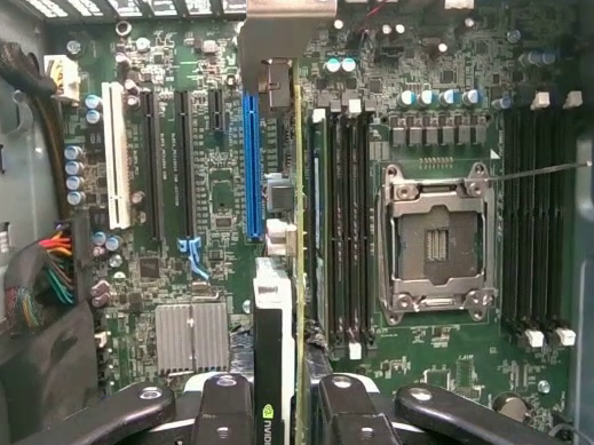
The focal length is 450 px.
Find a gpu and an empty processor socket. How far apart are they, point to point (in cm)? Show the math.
Gpu: at (274, 318), depth ~ 12.5 cm
Empty processor socket: at (437, 238), depth ~ 28.6 cm
Gap across the image ~ 11.2 cm
Depth gap = 28.6 - 12.5 = 16.1 cm
Total distance = sqrt(gap across the image**2 + depth gap**2) = sqrt(11.2**2 + 16.1**2) = 19.6 cm
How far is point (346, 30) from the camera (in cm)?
27.3
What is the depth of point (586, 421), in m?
0.286
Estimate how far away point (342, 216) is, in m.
0.283
